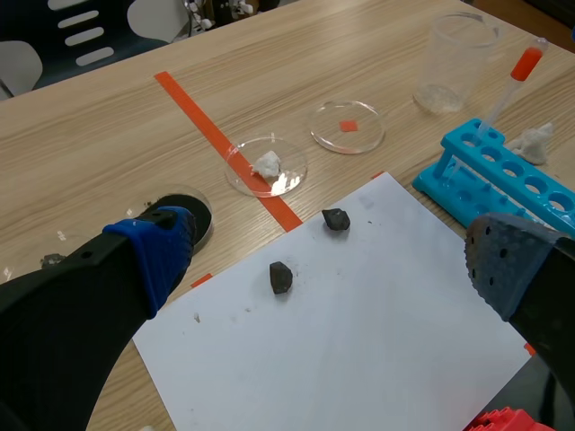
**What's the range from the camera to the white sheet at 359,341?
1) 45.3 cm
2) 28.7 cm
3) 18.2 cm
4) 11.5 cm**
2)

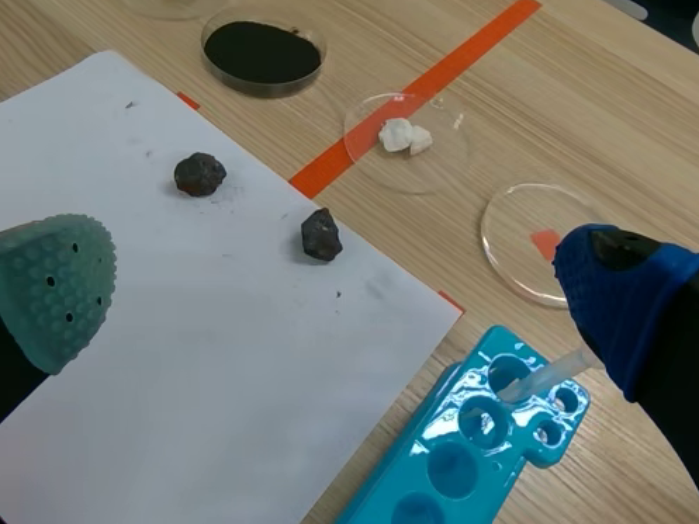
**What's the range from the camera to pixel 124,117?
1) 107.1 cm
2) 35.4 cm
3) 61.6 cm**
2)

